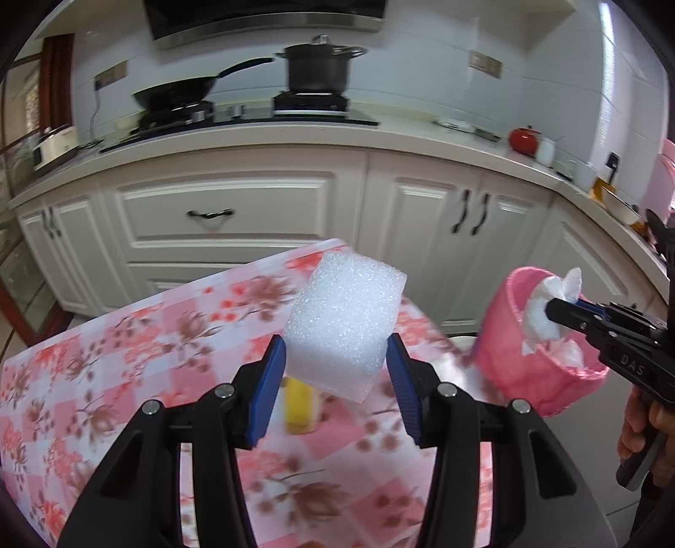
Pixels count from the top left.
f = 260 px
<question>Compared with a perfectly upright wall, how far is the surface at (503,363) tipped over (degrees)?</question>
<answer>3</answer>
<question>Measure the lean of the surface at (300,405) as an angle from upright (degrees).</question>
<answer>85</answer>
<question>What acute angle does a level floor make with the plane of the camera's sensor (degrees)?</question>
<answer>50</answer>
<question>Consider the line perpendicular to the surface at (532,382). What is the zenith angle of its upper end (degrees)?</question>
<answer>88</answer>
